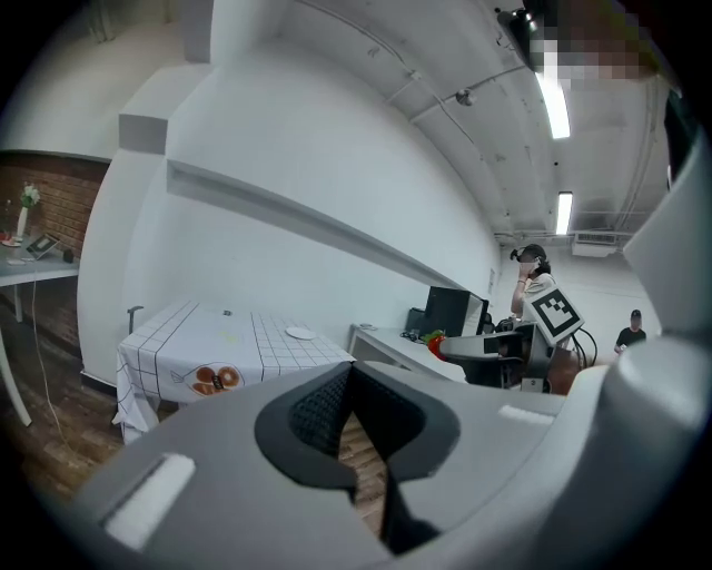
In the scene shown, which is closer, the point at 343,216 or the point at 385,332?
the point at 343,216

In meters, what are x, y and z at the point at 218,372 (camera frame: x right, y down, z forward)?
(-0.360, 0.237, 0.341)

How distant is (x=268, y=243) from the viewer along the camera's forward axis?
991 mm

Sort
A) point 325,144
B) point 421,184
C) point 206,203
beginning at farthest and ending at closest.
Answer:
point 421,184
point 325,144
point 206,203

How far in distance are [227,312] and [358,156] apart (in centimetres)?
139.2

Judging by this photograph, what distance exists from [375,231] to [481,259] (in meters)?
2.646

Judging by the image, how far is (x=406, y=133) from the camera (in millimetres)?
1418

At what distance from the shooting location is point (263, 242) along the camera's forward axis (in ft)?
3.187

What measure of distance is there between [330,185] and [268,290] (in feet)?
2.651

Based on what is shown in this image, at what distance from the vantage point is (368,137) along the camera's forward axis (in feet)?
3.817

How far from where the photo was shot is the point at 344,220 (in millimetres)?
1109

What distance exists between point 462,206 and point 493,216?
54.89 inches

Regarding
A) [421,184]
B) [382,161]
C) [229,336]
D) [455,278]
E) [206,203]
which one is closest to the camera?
[229,336]

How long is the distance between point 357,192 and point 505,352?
1.264 meters

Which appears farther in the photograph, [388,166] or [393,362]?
[393,362]

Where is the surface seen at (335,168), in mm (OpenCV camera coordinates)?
(-135, -798, 1036)

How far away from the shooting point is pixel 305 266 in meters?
1.139

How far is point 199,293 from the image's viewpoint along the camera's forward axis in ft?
2.577

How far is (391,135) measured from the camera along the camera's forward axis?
1.298 meters

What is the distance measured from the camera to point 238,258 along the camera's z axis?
2.957 feet

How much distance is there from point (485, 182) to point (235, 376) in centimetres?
346.8

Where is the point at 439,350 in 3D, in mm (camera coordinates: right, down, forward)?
(117, 93, 207)

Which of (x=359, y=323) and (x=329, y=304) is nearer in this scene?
(x=329, y=304)
